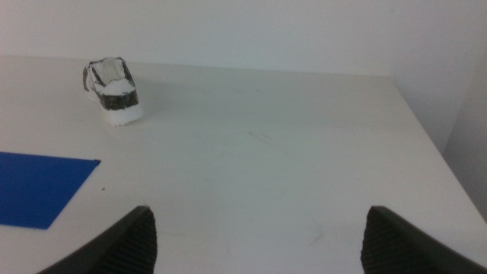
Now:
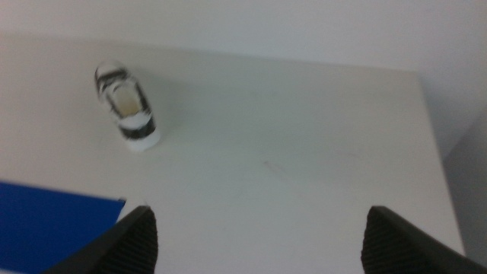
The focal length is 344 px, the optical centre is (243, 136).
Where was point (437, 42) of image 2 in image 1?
[402, 45]
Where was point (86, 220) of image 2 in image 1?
[54, 175]
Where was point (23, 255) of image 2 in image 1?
out of view
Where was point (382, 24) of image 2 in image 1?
[350, 30]
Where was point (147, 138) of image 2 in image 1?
[129, 110]
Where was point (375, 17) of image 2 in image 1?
[343, 23]
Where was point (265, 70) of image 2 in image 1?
[247, 76]
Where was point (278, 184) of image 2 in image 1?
[264, 147]
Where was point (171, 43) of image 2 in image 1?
[158, 61]
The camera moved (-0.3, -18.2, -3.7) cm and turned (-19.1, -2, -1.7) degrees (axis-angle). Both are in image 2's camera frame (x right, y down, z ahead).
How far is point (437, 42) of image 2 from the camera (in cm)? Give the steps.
Match in image 1: (402, 45)
Lens distortion: small
With the camera's turn undone = (402, 45) rotated by (19.1, 2, 1.7) degrees = (450, -92)
Disparity in y = -92 - 42 = -134 px
Pixels from centre = -92 - 136 = -228 px
Depth = (focal length * move down - pixels from centre * move ahead) / disparity = (344 * (-18.2) - (-228) * (-3.7)) / (-134) = (-6260.8 - 843.6) / (-134) = -7104.4 / (-134) = 53.0 cm
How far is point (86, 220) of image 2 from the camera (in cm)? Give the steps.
Match in image 1: (54, 175)
Lens distortion: small
With the camera's turn undone = (54, 175) rotated by (19.1, 2, 1.7) degrees = (66, 54)
Disparity in y = 54 - 220 = -166 px
Pixels from centre = 54 - 136 = -82 px
Depth = (focal length * move down - pixels from centre * move ahead) / disparity = (344 * (-18.2) - (-82) * (-3.7)) / (-166) = (-6260.8 - 303.4) / (-166) = -6564.2 / (-166) = 39.5 cm
